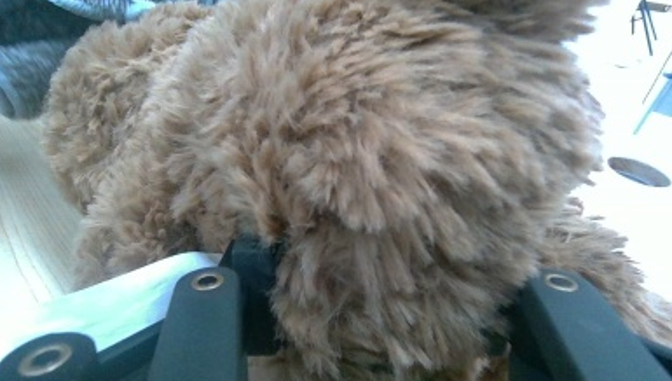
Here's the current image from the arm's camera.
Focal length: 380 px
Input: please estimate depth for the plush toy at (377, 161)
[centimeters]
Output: I'd say 7 centimeters.
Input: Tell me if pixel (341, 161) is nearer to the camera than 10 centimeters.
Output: Yes.
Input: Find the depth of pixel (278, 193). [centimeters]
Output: I'd say 7 centimeters.
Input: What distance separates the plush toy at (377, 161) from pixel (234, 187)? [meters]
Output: roughly 0.03 meters
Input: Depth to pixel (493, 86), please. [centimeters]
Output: 7 centimeters, roughly.
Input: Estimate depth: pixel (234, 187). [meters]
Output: 0.08 meters from the camera.
